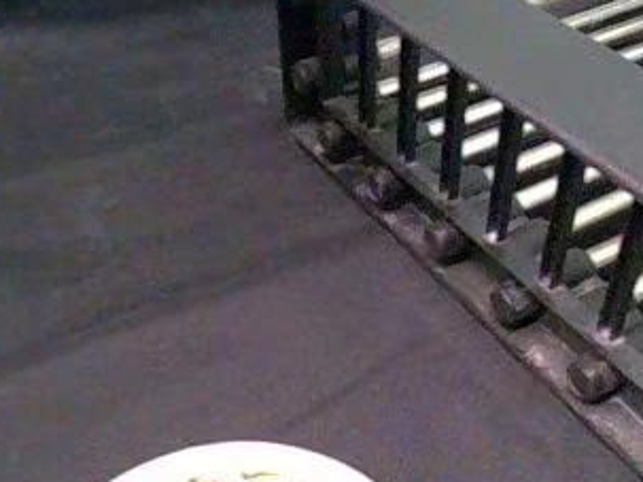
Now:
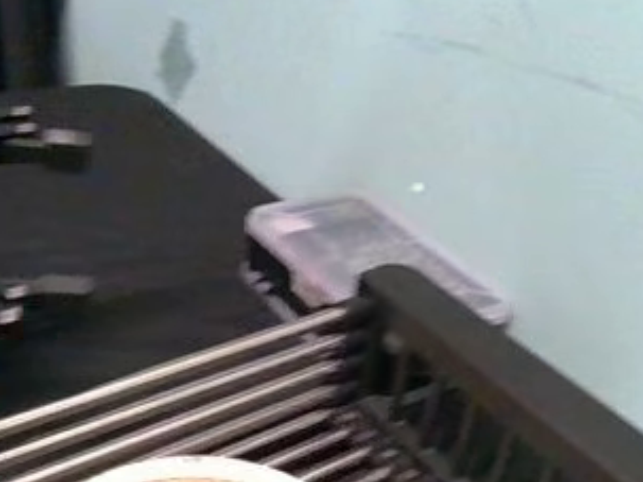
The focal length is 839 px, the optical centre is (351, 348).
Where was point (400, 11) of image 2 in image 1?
out of view
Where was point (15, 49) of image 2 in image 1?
out of view
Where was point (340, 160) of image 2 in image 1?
out of view
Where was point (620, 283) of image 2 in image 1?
out of view
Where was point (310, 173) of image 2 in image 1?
out of view
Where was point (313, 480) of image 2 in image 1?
out of view
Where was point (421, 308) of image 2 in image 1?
out of view
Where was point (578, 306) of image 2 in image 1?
out of view
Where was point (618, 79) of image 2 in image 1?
out of view
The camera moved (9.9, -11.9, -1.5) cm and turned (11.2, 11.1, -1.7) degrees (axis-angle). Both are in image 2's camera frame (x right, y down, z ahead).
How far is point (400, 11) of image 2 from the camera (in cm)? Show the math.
In image 1: out of view, so can't triangulate
Estimated depth ≈ 50.6 cm
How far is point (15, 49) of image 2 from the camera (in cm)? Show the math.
In image 1: out of view, so can't triangulate
Estimated depth ≈ 93.4 cm
